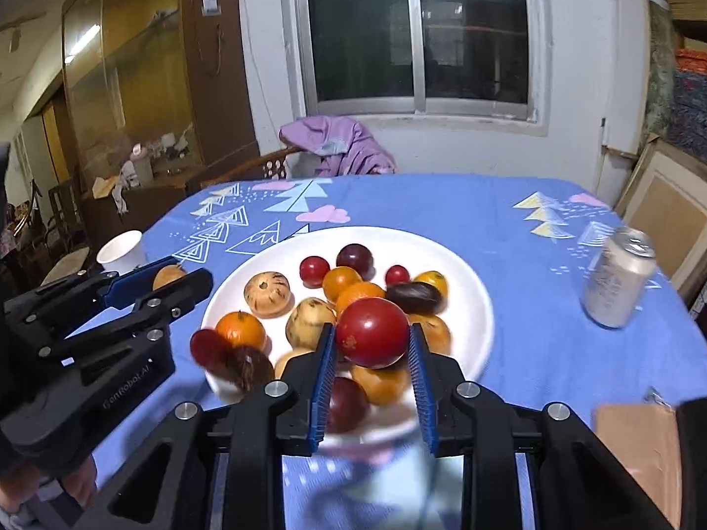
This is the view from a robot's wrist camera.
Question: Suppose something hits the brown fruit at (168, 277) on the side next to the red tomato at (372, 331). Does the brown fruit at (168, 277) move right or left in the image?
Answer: left

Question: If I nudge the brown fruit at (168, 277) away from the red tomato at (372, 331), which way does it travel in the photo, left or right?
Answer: left

